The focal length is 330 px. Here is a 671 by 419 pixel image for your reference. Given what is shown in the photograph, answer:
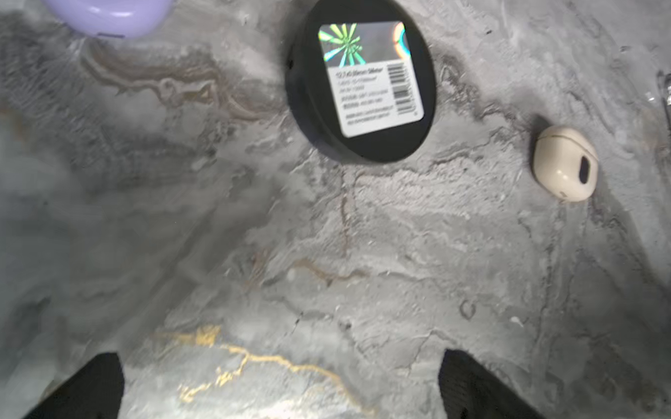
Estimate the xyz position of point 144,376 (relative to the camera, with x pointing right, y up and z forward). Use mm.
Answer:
(-74, -60, 123)

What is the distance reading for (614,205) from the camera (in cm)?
34.6

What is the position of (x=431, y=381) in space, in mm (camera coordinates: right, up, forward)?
(52, -91, 208)

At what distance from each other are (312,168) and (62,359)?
0.410 feet

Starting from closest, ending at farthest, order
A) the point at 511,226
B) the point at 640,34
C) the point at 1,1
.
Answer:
1. the point at 1,1
2. the point at 511,226
3. the point at 640,34

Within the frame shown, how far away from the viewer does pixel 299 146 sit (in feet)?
0.540

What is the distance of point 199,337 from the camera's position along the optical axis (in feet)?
0.444

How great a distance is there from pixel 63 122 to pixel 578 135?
31.8 cm

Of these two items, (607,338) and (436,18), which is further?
(607,338)

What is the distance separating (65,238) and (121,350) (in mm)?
44

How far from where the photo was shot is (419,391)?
0.664 feet

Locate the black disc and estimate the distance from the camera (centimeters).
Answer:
(360, 73), 16.0 centimeters

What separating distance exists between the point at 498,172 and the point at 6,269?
27.6 centimetres

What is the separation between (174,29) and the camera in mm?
132

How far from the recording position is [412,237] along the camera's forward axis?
205 mm

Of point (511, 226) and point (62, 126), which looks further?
point (511, 226)

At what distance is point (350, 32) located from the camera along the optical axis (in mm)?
157

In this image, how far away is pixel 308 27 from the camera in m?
0.144
